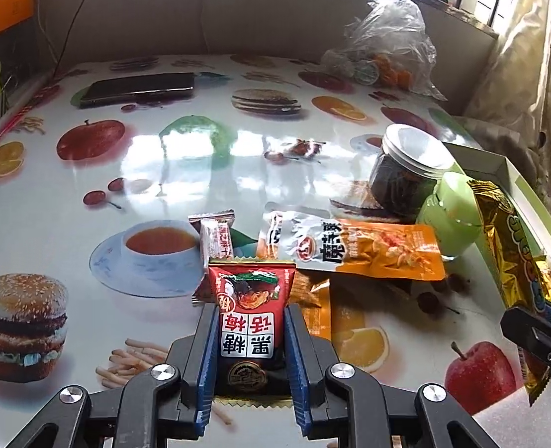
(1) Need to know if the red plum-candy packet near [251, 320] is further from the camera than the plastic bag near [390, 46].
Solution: no
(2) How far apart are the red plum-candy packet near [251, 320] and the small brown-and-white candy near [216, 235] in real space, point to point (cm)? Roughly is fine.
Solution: 10
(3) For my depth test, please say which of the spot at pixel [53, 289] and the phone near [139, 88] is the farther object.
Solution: phone near [139, 88]
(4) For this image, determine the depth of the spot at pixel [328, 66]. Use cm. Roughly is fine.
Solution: 51
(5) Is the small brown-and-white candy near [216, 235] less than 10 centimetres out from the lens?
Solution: no
